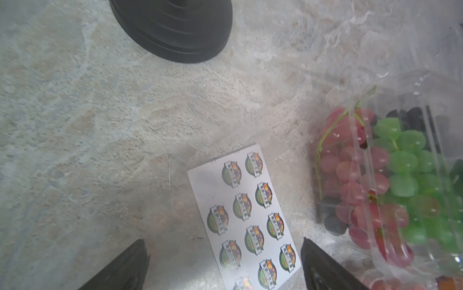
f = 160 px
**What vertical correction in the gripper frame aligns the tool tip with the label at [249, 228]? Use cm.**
3.3 down

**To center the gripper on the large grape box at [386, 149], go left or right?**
right

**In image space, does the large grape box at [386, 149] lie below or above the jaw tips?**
above

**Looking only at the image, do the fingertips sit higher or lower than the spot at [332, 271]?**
higher

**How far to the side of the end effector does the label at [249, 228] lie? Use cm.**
2.2 right

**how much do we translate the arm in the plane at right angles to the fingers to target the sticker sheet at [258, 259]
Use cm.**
2.9 right and 5.2 down

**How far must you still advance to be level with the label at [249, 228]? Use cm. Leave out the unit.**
3.6

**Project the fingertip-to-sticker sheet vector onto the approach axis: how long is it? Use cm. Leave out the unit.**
2.3

